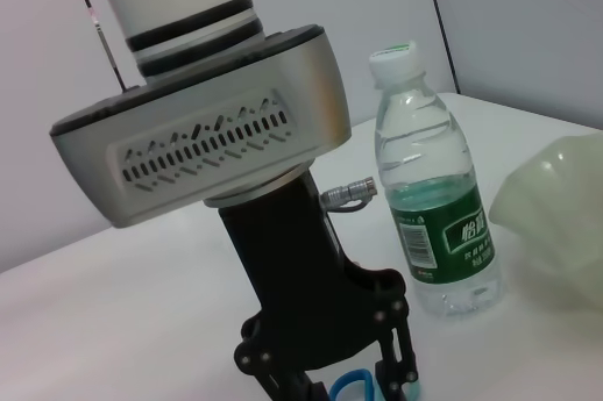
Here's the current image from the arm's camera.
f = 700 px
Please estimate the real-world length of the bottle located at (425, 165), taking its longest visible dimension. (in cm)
roughly 17.8 cm
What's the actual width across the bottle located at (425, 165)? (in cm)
roughly 5.7 cm
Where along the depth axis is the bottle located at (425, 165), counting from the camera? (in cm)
roughly 43.1 cm
